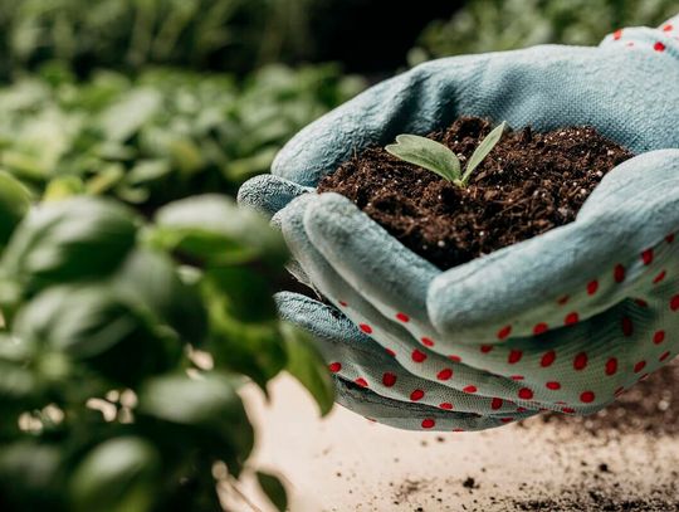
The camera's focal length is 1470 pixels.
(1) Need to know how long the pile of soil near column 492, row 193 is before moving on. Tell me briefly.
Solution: Around 12 centimeters, longest side.
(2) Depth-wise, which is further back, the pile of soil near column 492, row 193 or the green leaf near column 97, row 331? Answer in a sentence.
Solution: It would be the pile of soil.
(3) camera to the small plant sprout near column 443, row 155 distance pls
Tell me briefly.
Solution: Approximately 56 centimeters.
